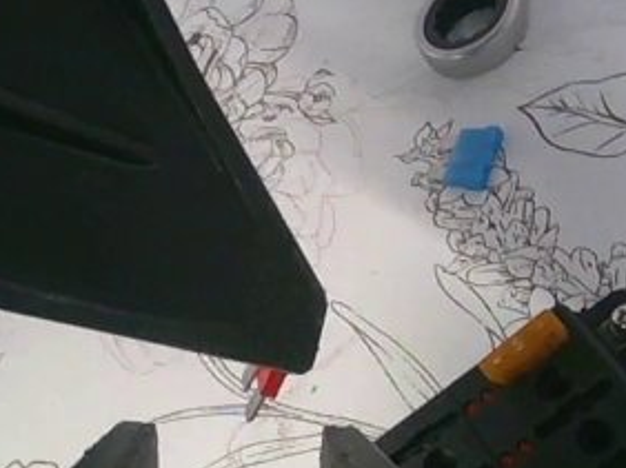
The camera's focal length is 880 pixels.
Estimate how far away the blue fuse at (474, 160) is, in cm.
25.1
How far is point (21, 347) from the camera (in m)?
0.333
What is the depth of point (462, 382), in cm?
20.1
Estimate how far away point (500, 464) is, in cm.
18.8
